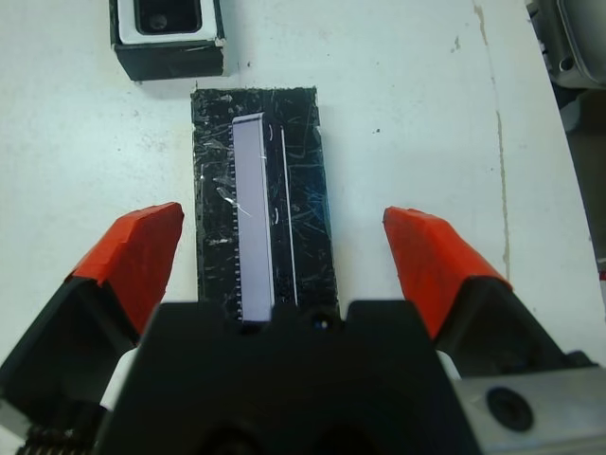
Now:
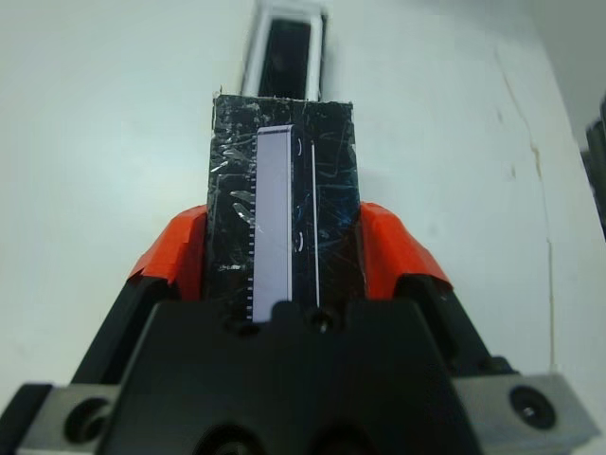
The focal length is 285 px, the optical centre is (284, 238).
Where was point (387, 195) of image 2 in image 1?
[323, 103]
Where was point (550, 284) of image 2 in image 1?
[502, 162]
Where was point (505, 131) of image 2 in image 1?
out of view
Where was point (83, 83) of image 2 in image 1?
out of view
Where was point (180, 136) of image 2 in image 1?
[58, 86]
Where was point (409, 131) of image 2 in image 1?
[335, 14]
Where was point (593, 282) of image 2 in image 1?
[546, 150]
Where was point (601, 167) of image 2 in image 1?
[549, 18]
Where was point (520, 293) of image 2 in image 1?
[472, 179]
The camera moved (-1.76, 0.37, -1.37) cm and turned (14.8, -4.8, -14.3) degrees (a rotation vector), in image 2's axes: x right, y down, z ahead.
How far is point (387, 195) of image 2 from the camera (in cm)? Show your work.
In image 1: (323, 103)
Lens distortion: small
With the camera's turn undone = (323, 103) rotated by (-14.8, 4.8, 14.3) degrees = (365, 198)
Shift in x = 365 - 387 = -22 px
Pixels from centre = 365 - 284 = 81 px
Depth = (focal length * move right - pixels from centre * move ahead) / shift = (285 * (-1.76) - 81 * (-1.37)) / (-22) = (-501.6 - (-110.97)) / (-22) = -390.63 / (-22) = 17.8 cm
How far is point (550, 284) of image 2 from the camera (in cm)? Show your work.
In image 1: (502, 162)
Lens distortion: small
With the camera's turn undone = (502, 162) rotated by (-14.8, 4.8, 14.3) degrees = (543, 296)
Shift in y = 296 - 284 = 12 px
Pixels from centre = 296 - 238 = 58 px
Depth = (focal length * move down - pixels from centre * move ahead) / shift = (285 * 0.37 - 58 * (-1.37)) / 12 = (105.45 - (-79.46)) / 12 = 184.91 / 12 = 15.4 cm
